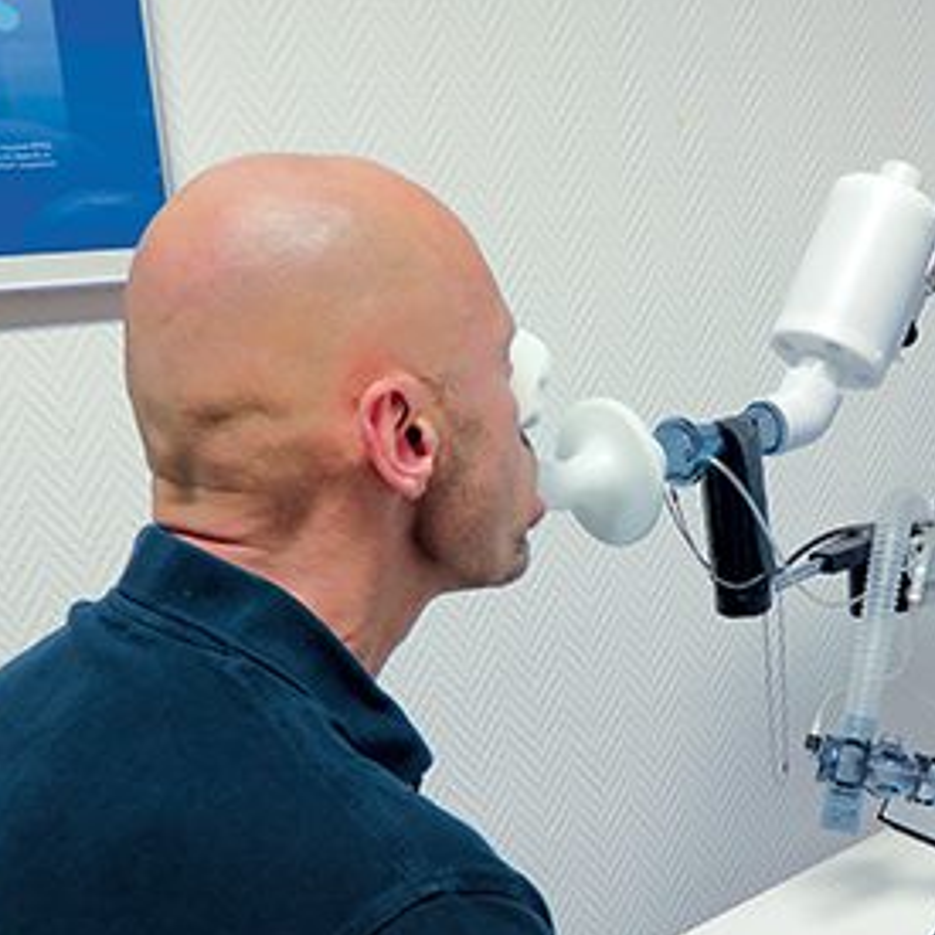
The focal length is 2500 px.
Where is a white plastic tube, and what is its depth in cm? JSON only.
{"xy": [872, 647], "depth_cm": 155.3}
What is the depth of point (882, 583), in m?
1.558
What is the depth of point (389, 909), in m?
1.081
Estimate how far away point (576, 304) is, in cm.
161.1
